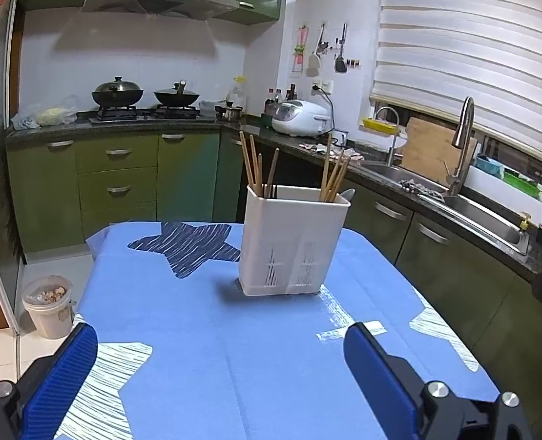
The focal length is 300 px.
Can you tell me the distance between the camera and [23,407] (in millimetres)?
47

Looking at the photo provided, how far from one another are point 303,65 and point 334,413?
2108 mm

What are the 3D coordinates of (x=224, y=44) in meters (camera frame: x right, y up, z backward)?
(-0.316, 1.425, -2.114)

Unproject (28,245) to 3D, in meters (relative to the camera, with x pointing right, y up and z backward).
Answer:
(-1.398, -0.122, -1.324)

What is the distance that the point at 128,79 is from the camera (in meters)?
1.78

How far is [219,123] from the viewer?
5.894ft

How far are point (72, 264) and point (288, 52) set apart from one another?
2053 mm

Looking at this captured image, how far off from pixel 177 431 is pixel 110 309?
205mm

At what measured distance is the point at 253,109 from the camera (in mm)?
2281

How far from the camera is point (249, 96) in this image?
229.3cm

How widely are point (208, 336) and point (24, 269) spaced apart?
65.68 inches

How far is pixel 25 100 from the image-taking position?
136.6cm

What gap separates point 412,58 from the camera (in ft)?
4.55

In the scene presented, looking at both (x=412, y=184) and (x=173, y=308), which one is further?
(x=412, y=184)

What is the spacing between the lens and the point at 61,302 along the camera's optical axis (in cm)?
99.2

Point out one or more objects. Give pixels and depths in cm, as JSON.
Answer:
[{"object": "blue tablecloth", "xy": [223, 401], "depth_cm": 27.0}]

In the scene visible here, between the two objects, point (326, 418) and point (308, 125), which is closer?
point (326, 418)

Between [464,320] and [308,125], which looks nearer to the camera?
[464,320]
